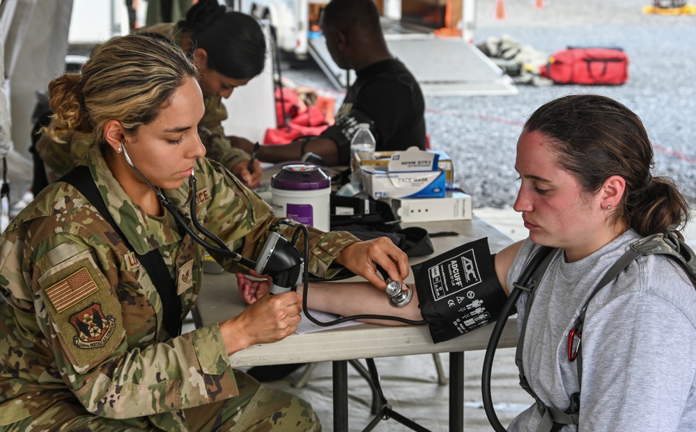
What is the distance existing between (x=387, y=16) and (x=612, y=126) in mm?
12868

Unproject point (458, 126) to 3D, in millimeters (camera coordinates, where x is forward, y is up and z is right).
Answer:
(8219, 970, 1205)

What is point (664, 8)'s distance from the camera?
57.9ft

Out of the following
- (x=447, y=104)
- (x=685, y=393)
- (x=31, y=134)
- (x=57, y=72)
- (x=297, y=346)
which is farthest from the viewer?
(x=447, y=104)

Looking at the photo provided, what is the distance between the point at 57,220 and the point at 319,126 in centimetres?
346

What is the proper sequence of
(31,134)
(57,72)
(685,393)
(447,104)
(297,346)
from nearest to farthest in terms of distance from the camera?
(685,393) → (297,346) → (57,72) → (31,134) → (447,104)

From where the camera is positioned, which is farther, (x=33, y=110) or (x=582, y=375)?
(x=33, y=110)

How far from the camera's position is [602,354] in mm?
1146

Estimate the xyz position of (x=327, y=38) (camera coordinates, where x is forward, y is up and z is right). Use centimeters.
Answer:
(328, 77, -9)

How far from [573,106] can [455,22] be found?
11687 mm

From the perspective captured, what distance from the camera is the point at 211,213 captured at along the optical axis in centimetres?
171

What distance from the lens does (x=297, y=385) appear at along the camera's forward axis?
109 inches

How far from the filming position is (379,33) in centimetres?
318

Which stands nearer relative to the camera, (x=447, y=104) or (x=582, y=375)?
(x=582, y=375)

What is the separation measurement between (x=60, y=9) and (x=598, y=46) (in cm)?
888

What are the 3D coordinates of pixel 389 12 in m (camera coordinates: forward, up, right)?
(13.64, 3.68, 0.75)

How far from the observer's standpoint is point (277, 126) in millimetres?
4496

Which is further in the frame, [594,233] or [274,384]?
[274,384]

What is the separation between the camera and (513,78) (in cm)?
1078

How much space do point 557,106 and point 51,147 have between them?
6.33ft

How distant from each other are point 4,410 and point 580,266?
3.53 feet

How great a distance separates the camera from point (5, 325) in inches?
57.7

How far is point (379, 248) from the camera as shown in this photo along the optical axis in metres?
1.62
